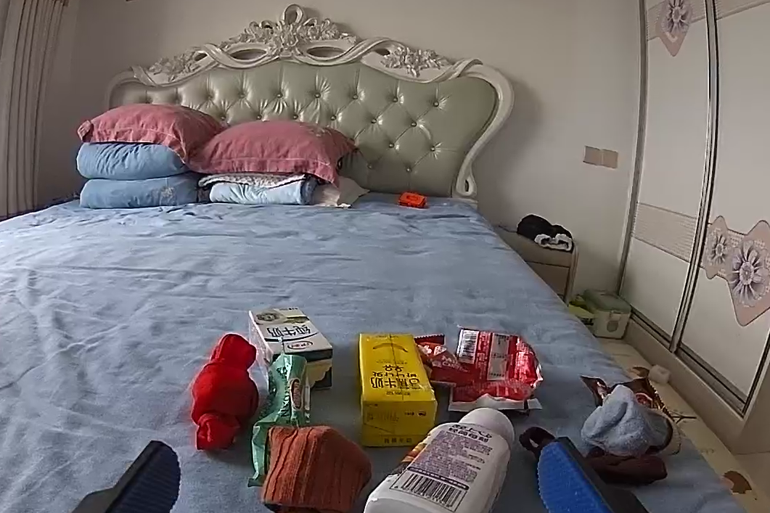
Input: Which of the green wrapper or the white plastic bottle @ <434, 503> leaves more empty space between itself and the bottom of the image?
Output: The green wrapper.
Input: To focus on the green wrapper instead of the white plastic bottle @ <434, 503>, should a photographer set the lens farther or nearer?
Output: Farther.
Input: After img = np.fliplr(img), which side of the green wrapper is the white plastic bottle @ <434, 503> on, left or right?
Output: Left.
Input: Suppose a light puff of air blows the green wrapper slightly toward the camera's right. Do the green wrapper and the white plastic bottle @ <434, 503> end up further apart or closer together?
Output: Closer together.
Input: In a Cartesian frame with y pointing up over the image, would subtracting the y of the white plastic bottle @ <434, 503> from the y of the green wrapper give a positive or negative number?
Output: Positive.
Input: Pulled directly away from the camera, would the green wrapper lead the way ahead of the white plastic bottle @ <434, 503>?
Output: Yes.
